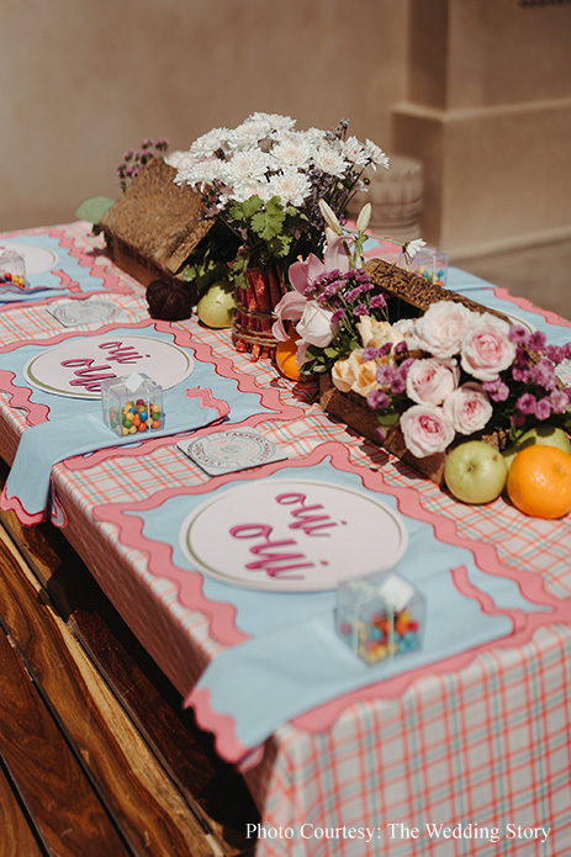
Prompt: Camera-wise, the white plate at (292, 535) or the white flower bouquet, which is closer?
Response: It looks like the white plate is nearer.

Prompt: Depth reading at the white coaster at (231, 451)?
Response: The white coaster at (231, 451) sits about 5 ft away.

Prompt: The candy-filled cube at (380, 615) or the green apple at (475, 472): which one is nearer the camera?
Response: The candy-filled cube is in front.

